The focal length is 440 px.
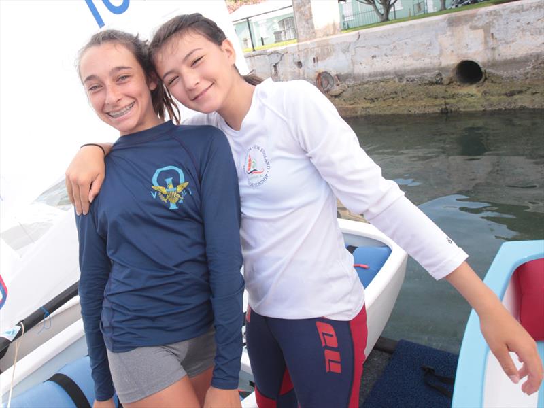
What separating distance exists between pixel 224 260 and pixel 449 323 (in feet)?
6.88

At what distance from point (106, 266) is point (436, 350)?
1.74 metres

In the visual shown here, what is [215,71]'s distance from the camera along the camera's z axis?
3.10 ft

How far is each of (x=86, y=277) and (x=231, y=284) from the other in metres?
0.34

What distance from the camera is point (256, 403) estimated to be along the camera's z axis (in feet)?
4.31

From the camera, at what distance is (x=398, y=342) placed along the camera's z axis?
2.21 meters

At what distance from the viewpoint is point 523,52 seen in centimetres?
613

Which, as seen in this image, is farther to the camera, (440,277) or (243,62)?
(243,62)

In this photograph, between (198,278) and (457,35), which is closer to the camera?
(198,278)

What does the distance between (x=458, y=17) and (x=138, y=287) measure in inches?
280

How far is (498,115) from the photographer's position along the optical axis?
251 inches

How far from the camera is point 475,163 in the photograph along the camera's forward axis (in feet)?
16.3

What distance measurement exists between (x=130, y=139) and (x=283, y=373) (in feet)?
2.24

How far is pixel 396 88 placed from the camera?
7656 mm

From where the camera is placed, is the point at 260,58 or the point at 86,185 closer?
the point at 86,185

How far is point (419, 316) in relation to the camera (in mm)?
2650

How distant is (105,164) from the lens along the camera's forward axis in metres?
1.00

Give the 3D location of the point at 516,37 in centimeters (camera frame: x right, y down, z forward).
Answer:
(343, -233, 614)

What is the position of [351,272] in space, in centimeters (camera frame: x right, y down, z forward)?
(18, 15, 98)

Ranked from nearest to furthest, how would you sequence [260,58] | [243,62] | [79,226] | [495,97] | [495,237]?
[79,226], [243,62], [495,237], [495,97], [260,58]

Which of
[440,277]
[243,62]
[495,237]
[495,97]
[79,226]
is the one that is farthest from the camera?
[495,97]

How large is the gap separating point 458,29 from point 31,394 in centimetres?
716

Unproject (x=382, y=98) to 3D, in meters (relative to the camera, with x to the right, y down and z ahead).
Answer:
(2.00, -1.90, 7.92)
